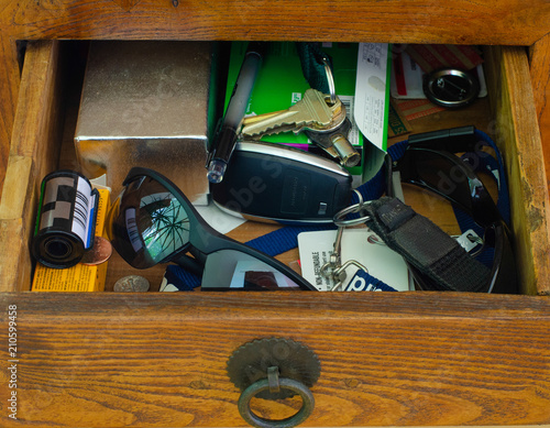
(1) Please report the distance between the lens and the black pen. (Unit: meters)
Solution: 0.537 m.
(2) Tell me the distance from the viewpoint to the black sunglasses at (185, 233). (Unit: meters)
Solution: 0.511 m.
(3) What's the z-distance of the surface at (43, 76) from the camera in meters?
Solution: 0.510 m.
